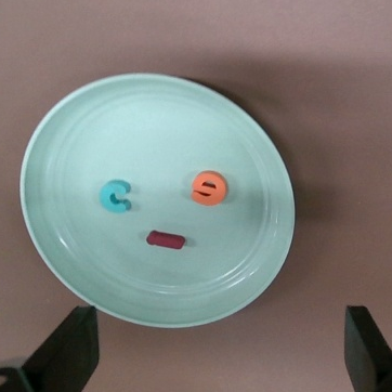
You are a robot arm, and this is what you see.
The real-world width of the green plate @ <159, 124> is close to 196 mm.
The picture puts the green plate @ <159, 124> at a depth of 299 mm.
